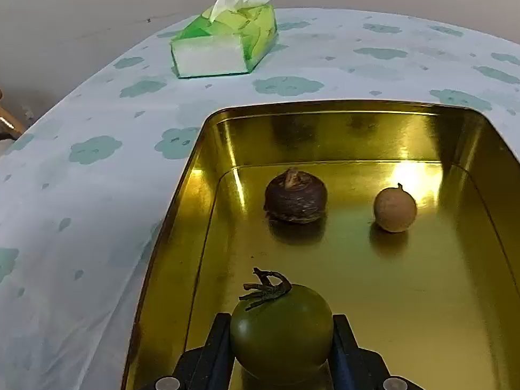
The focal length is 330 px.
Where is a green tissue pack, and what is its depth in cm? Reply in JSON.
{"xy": [234, 34], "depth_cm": 29.8}
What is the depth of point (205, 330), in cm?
15.2
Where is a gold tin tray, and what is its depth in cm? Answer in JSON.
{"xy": [471, 306], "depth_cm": 14.5}
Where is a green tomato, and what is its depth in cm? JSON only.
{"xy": [282, 337], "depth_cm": 9.8}
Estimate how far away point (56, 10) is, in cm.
83.5
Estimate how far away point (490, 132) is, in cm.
16.0
